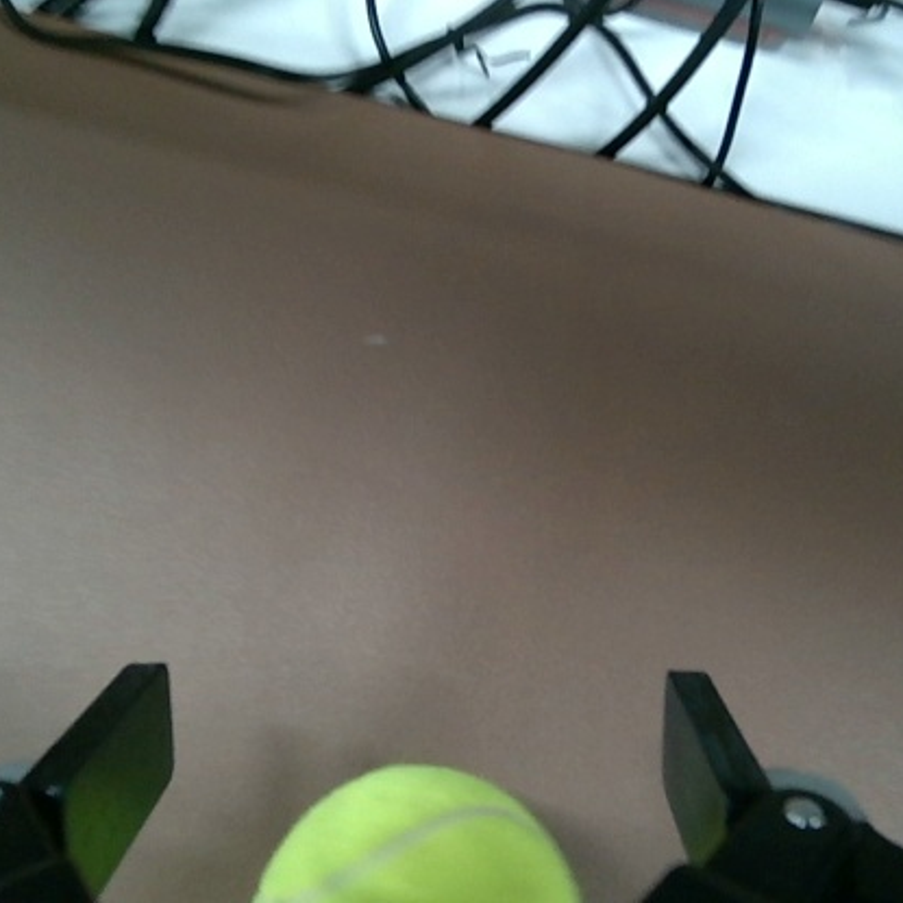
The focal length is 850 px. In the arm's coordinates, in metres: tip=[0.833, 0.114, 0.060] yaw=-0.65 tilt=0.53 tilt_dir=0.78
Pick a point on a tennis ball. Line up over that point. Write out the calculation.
Tennis ball: pixel (414, 840)
Where the gripper would land: (418, 705)
Offset right in the picture ≈ -0.001 m
Offset up in the picture ≈ -0.026 m
Picture right, in the arm's axes = (cos(yaw), sin(yaw)) = (cos(-0.65), sin(-0.65)) = (0.796, -0.605)
Picture up, in the arm's axes = (-sin(yaw), cos(yaw)) = (0.605, 0.796)
Move = offset right × picture right + offset up × picture up = -0.001 × (0.796, -0.605) + (-0.026) × (0.605, 0.796) = (-0.017, -0.020) m
Goal = tip + move = (0.833, 0.114) + (-0.017, -0.020) = (0.816, 0.094) m
Length of the move = √((-0.017)² + (-0.020)²) = 0.026 m
Lined up already (within 0.02 m)? 0.026 ≥ 0.02, so no
